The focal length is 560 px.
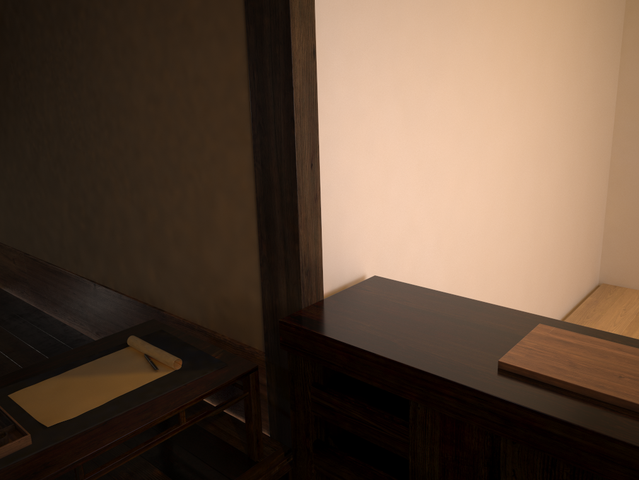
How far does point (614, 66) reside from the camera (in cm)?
402

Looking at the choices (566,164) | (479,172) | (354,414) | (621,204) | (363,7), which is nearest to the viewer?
(354,414)

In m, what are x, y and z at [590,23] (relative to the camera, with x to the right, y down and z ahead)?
(1.71, -1.37, 3.49)

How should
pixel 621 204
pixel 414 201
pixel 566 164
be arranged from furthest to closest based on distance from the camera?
pixel 621 204, pixel 566 164, pixel 414 201

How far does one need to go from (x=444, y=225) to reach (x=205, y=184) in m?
1.07

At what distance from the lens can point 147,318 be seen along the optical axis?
7.91ft

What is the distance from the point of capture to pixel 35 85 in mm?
2663

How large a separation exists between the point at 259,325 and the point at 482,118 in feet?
4.66

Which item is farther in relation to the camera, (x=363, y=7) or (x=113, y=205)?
(x=113, y=205)

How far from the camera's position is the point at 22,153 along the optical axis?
9.63ft

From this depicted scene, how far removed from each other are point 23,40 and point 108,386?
6.09ft

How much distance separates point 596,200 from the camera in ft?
13.7

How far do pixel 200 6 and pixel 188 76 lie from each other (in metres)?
0.23

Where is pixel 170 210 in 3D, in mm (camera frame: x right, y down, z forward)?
(-571, -115, 2133)

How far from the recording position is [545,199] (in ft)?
11.0

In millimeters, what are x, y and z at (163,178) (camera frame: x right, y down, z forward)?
(-594, -234, 2117)

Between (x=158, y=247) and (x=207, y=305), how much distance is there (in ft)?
1.12

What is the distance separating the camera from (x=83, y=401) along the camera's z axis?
1.62 metres

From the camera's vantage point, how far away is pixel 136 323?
97.8 inches

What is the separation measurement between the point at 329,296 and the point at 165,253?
763 millimetres

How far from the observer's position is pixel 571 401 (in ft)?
3.97

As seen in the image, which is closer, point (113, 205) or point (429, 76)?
point (429, 76)

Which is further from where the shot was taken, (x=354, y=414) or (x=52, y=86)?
(x=52, y=86)
